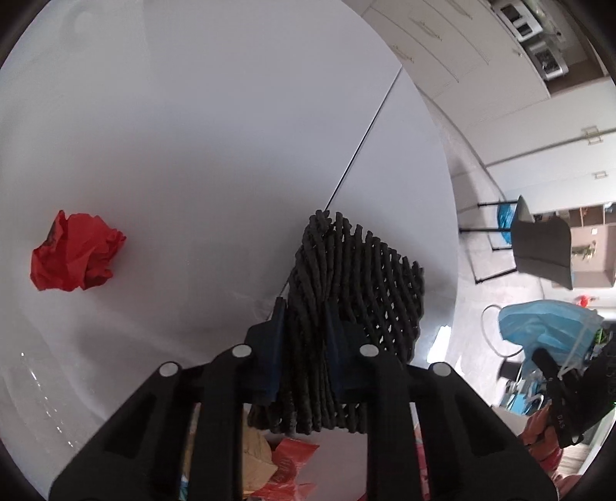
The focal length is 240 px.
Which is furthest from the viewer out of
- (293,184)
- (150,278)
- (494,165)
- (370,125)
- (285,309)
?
(494,165)

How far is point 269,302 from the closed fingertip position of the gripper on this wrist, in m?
0.045

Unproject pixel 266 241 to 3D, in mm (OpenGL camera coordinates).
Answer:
(-26, 7, -170)

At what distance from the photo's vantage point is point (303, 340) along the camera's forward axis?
0.113 meters

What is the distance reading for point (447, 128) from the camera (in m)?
1.365

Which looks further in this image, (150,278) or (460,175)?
(460,175)

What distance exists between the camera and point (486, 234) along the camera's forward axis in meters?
1.474

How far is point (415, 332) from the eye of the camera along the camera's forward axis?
0.140m

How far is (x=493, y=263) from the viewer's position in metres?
1.500

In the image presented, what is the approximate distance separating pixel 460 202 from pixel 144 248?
1.732 meters

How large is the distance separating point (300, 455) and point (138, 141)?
0.296m

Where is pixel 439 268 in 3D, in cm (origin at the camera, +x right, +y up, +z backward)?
(14.8, -1.7, -22.6)

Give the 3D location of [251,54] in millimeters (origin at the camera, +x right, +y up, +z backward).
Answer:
(-49, 193, -169)

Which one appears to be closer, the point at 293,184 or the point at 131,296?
the point at 131,296

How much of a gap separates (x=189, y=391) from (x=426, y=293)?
0.227 meters

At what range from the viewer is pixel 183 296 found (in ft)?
0.485

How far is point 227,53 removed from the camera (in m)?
0.161

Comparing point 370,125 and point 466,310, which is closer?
point 370,125

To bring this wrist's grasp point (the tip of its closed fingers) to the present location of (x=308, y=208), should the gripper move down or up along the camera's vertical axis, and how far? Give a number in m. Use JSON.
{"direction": "up", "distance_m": 0.068}

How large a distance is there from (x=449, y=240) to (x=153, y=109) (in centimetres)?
31.9

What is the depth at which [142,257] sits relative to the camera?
138mm

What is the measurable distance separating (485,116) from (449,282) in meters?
1.731

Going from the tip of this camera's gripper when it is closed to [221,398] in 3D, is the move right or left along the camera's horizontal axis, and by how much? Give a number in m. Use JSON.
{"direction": "left", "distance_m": 0.024}

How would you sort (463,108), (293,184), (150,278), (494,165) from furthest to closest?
(494,165), (463,108), (293,184), (150,278)

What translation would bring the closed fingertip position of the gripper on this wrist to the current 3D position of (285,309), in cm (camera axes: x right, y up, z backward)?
(-0.8, 0.6, 1.2)

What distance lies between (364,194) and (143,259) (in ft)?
0.605

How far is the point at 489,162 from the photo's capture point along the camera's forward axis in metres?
1.412
